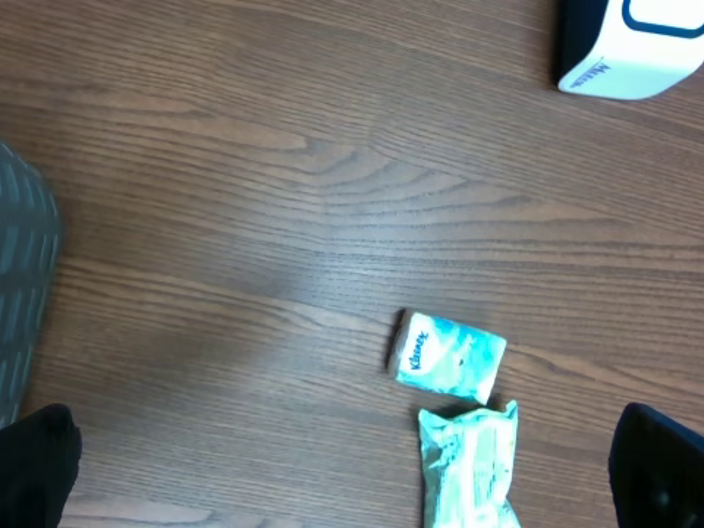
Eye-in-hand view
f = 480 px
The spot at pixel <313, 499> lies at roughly thirty-six centimetres from the camera.
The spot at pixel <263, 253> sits thirty-five centimetres from the camera.
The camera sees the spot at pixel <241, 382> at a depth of thirty-five centimetres.
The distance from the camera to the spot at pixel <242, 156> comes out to thirty-five centimetres.
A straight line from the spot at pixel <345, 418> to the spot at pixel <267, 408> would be six centimetres long.
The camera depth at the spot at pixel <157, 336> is thirty-three centimetres.
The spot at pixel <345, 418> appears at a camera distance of thirty-six centimetres.
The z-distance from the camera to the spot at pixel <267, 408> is thirty-five centimetres.
